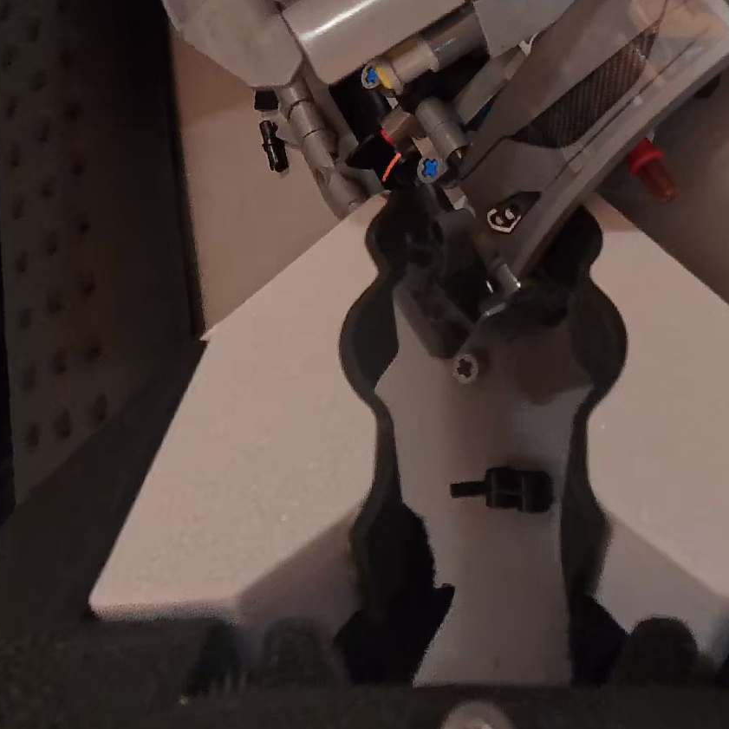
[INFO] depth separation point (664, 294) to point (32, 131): 7.3 inches
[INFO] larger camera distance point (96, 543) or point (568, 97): Point (568, 97)
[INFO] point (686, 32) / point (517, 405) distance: 3.8 inches
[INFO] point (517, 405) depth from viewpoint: 6.4 inches
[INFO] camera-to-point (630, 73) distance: 3.6 inches
